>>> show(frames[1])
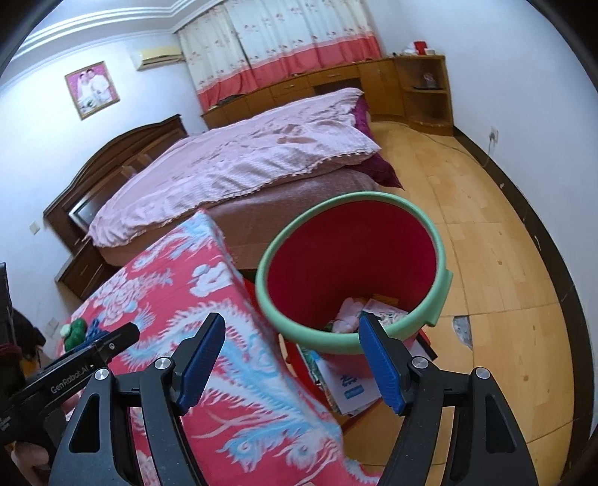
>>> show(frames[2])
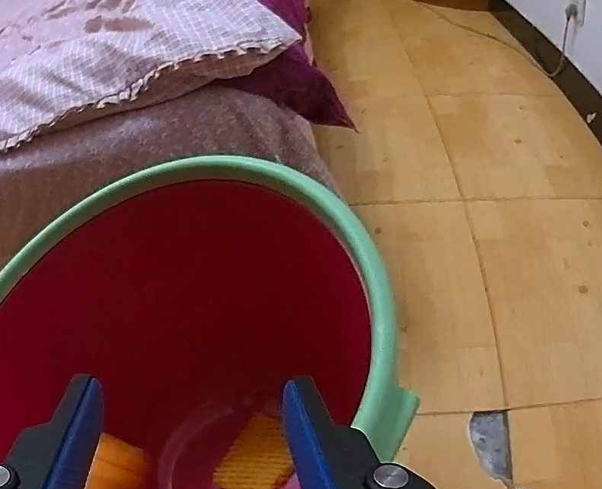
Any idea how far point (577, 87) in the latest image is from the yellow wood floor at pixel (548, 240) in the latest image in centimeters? Straight-line distance, point (577, 87) in the latest image to the yellow wood floor at pixel (548, 240) in the latest image: 65.3 cm.
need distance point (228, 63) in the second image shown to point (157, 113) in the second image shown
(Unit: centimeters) distance from point (228, 63) in the second image shown to point (157, 113) in the second image shown is roughly 11.1 cm
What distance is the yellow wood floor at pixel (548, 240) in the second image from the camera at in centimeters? The yellow wood floor at pixel (548, 240) in the second image has a depth from the camera of 91.1 cm.
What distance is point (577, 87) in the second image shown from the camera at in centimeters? The distance from the camera to point (577, 87) in the second image shown comes out to 121.7 cm.
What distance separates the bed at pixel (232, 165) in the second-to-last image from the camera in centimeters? The camera depth at the bed at pixel (232, 165) in the second-to-last image is 79.9 cm.
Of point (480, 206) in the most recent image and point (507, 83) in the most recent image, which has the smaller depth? Out of point (480, 206) in the most recent image and point (507, 83) in the most recent image, closest to the camera is point (480, 206) in the most recent image.
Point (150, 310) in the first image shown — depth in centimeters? The distance between the lens and point (150, 310) in the first image shown is 30.2 cm.
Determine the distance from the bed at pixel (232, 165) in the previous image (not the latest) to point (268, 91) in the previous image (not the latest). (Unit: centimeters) Taking depth into account, the bed at pixel (232, 165) in the previous image (not the latest) and point (268, 91) in the previous image (not the latest) are 239.5 cm apart.
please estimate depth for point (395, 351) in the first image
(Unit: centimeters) Point (395, 351) in the first image lies at roughly 8.1 cm from the camera.
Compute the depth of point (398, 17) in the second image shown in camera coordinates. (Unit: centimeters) Point (398, 17) in the second image shown lies at roughly 187.6 cm from the camera.
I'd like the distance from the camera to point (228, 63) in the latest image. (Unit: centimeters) From the lens, point (228, 63) in the latest image is about 52.5 cm away.
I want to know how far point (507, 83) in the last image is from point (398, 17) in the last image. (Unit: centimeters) Between point (507, 83) in the last image and point (398, 17) in the last image, the distance is 71.4 cm.
